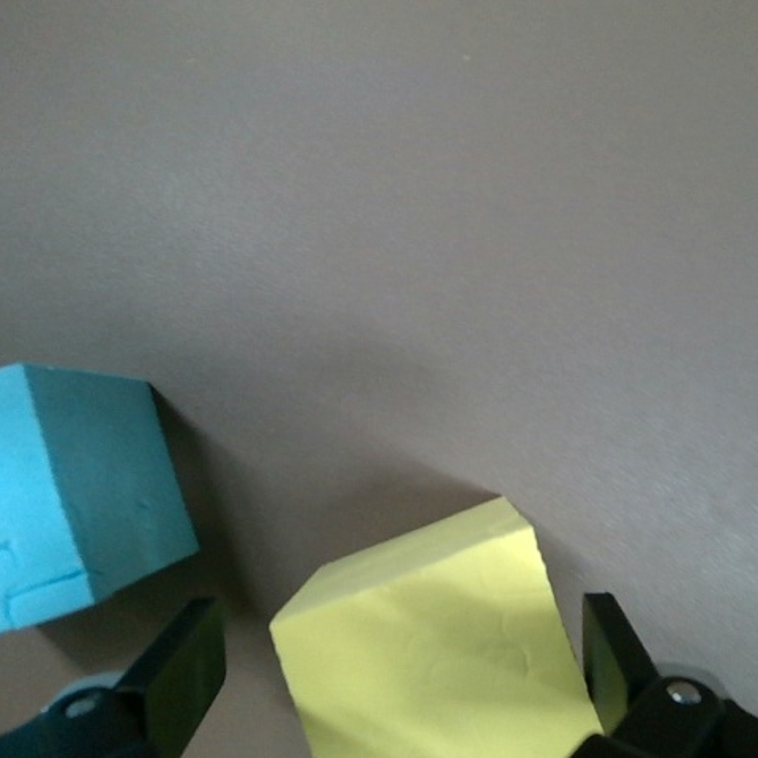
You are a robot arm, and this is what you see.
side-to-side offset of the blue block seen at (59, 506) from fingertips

Left: 78 millimeters

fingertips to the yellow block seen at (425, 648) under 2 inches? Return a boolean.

True

